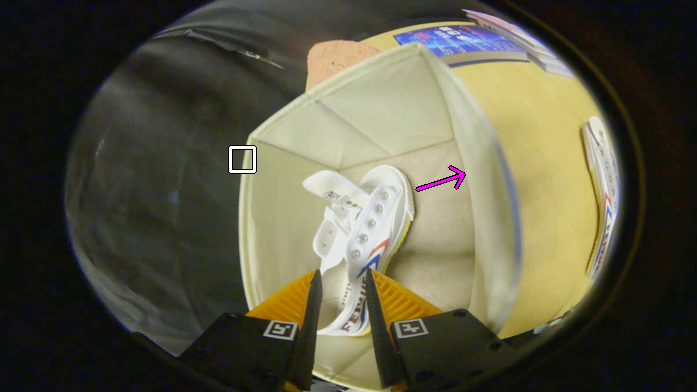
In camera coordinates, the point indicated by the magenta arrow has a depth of 20cm.
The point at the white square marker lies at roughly 42cm from the camera.
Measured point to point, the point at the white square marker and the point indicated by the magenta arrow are 46cm apart.
